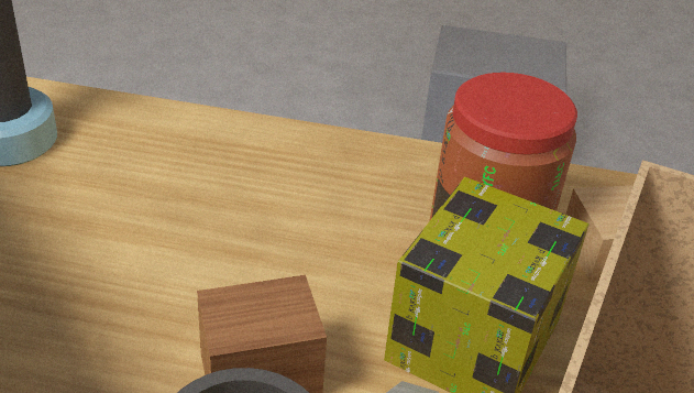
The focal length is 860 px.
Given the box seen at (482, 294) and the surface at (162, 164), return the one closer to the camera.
That's the box seen at (482, 294).

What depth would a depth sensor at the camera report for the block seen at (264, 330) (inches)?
Maybe 19 inches.

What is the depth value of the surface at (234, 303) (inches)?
The camera is 20 inches from the surface at (234, 303).

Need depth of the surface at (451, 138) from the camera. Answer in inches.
Close to 22 inches.

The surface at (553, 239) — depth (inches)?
Roughly 20 inches from the viewpoint.

